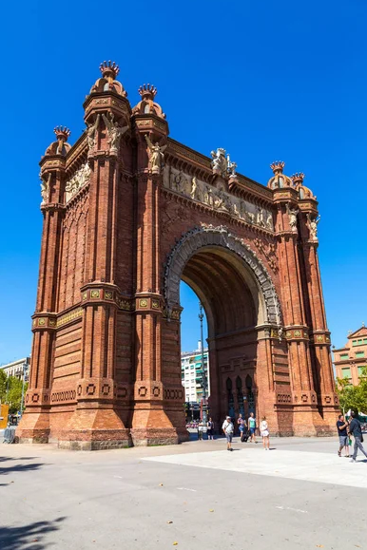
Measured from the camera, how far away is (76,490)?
10262 millimetres

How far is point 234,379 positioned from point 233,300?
622 cm

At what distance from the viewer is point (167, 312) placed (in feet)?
87.1

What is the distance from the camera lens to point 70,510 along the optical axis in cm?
827

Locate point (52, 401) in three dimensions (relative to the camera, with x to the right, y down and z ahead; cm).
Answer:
(-786, 759, 2692)

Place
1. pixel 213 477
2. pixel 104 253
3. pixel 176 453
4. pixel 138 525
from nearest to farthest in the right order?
pixel 138 525 < pixel 213 477 < pixel 176 453 < pixel 104 253

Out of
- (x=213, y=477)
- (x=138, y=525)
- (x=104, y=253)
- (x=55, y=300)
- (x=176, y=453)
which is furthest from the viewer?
(x=55, y=300)

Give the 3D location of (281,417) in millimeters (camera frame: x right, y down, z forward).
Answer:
(6908, 10008, 31529)

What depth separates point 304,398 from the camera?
32.5m

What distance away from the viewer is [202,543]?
247 inches

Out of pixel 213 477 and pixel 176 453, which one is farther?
pixel 176 453

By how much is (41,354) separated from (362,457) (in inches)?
755

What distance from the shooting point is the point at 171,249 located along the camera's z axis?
28423 millimetres

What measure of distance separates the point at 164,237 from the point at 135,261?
317 cm

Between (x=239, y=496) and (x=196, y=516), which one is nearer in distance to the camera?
(x=196, y=516)

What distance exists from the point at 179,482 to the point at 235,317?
25119mm

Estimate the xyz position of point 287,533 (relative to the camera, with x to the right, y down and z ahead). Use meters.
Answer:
(1.55, 3.86, 6.72)

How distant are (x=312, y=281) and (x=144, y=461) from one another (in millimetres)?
25029

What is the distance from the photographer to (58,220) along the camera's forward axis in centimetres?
3142

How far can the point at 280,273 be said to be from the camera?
36065 mm

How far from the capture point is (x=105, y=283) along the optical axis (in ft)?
75.4

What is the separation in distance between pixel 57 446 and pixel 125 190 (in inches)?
582

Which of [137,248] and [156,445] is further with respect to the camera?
[137,248]
